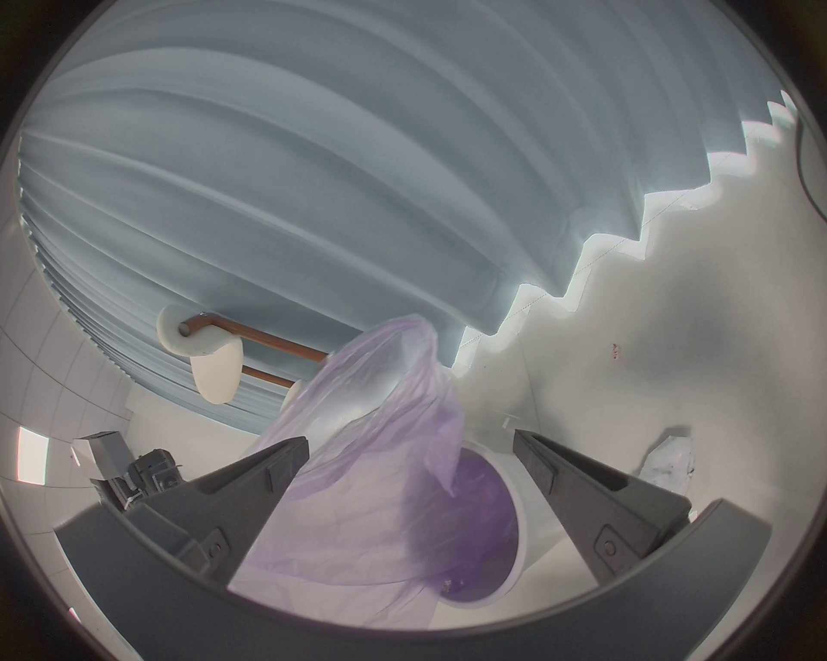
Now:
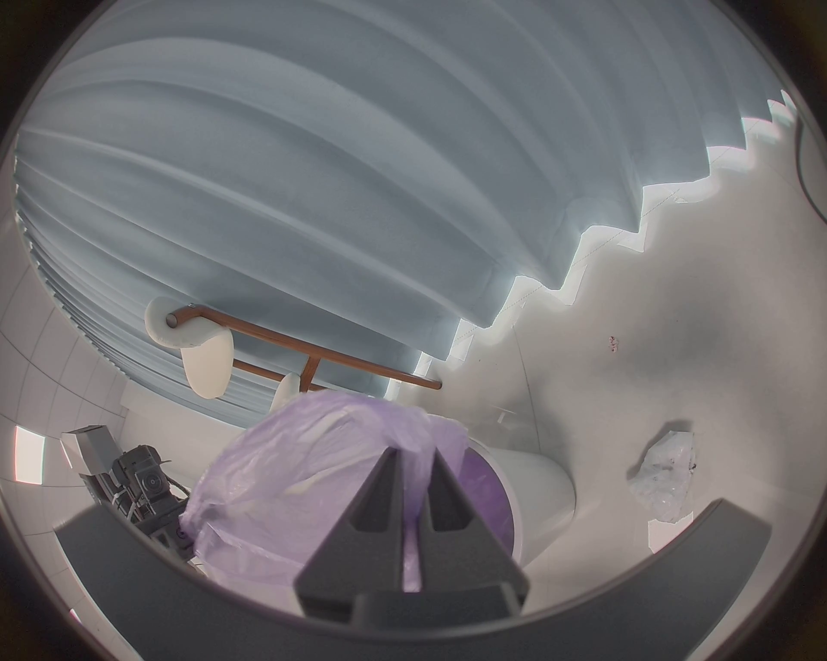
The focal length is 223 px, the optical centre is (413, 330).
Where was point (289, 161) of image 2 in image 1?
[298, 175]
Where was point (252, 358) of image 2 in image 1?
[261, 365]
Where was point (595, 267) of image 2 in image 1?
[598, 274]
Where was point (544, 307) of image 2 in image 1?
[548, 314]
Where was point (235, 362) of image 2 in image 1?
[244, 368]
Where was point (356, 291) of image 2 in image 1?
[364, 300]
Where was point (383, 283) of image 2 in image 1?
[390, 292]
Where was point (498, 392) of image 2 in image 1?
[503, 398]
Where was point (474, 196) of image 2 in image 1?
[479, 208]
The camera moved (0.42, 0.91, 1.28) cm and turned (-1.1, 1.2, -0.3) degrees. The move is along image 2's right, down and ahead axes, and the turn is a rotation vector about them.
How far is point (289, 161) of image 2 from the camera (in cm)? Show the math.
Match in image 1: (298, 175)
Lens distortion: too large to triangulate
Depth by eye ~ 29.3 cm
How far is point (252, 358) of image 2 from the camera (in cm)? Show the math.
Match in image 1: (261, 365)
Lens distortion: too large to triangulate
Depth by eye ~ 66.6 cm
